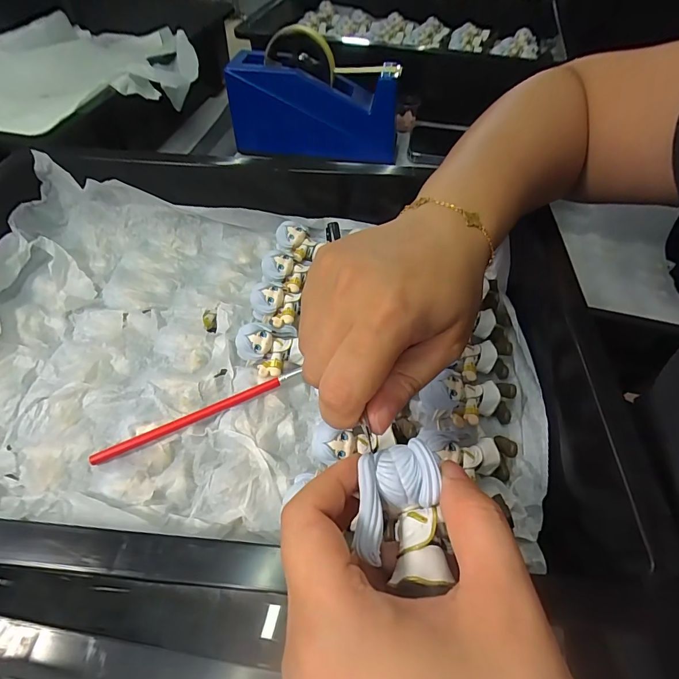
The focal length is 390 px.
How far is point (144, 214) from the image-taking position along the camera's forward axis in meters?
0.350

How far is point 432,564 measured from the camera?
12.5cm

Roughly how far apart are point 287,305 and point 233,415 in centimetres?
8.9

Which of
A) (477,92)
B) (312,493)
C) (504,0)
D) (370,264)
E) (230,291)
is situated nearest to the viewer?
(312,493)

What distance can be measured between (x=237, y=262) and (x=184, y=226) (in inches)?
2.36

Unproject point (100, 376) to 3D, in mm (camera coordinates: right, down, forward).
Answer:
(-166, 26, 270)

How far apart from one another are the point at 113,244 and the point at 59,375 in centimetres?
14.2

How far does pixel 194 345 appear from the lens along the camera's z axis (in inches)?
11.42

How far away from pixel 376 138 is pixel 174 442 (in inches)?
16.85

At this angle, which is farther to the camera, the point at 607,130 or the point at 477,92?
the point at 477,92

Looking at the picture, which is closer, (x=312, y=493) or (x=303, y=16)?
(x=312, y=493)

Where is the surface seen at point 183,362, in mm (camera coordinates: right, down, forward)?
(-114, 17, 284)

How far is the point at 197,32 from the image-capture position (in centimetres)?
55.3

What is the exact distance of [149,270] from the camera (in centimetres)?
33.3

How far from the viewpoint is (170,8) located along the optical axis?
0.560m

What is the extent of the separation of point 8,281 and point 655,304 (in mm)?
804

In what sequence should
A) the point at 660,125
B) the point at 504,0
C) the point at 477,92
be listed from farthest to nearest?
the point at 504,0
the point at 477,92
the point at 660,125

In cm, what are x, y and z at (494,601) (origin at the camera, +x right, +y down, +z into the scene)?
(4.0, 6.7, 10.0)

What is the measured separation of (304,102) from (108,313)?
1.051 ft

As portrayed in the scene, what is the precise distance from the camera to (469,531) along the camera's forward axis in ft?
0.380

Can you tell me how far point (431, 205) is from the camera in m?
0.189

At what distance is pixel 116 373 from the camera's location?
0.908 feet

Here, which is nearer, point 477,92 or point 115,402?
point 115,402
